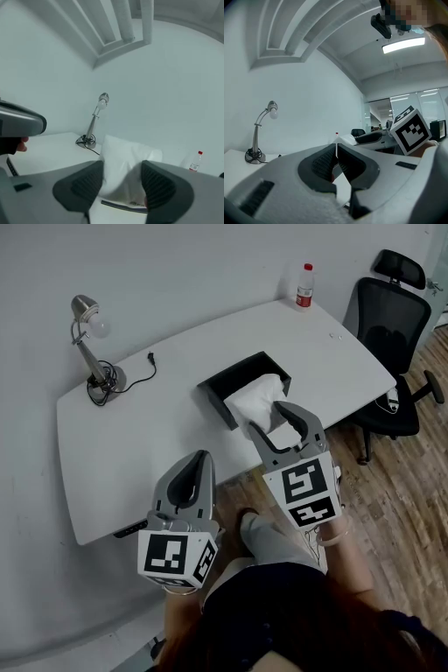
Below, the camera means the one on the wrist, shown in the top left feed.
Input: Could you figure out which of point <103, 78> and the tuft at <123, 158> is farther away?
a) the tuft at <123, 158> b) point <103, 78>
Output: b) point <103, 78>
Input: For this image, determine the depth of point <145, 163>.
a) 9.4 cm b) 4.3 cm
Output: a) 9.4 cm
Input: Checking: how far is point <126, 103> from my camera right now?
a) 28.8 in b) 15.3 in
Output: a) 28.8 in
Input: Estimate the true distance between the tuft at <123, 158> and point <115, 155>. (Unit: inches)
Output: 0.5 in
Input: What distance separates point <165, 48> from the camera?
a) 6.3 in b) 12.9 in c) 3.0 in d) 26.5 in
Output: d) 26.5 in
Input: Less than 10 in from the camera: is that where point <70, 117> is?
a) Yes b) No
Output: b) No
